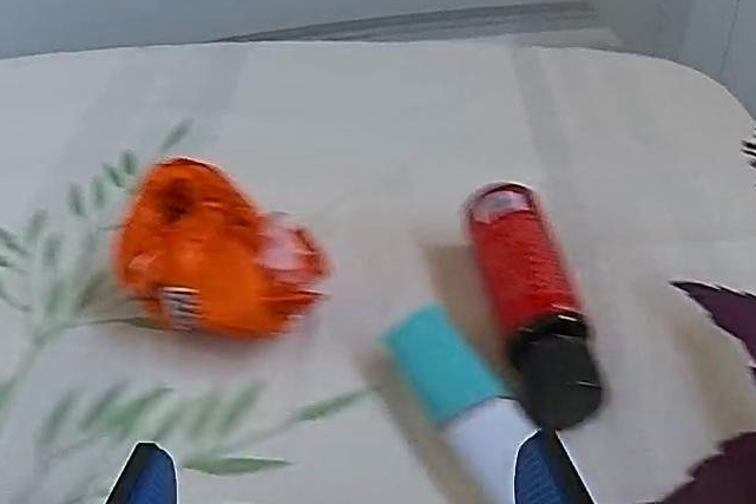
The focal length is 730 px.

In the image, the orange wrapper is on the left.
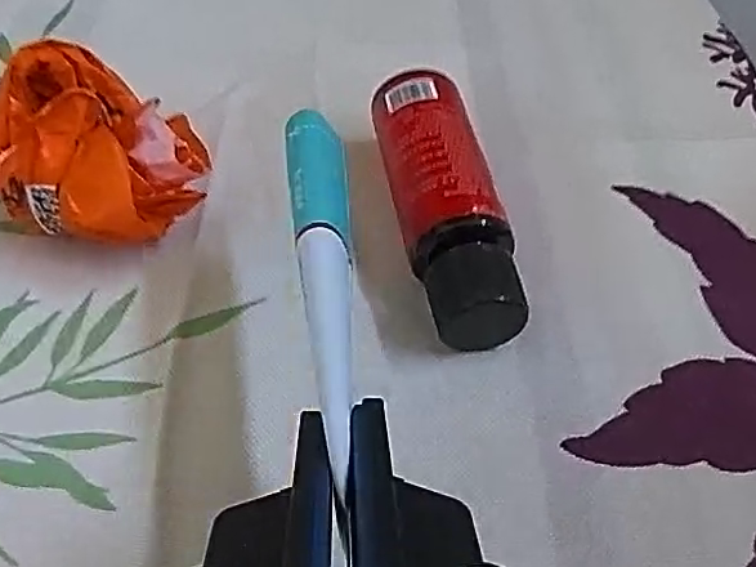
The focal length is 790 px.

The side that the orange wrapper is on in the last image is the left.
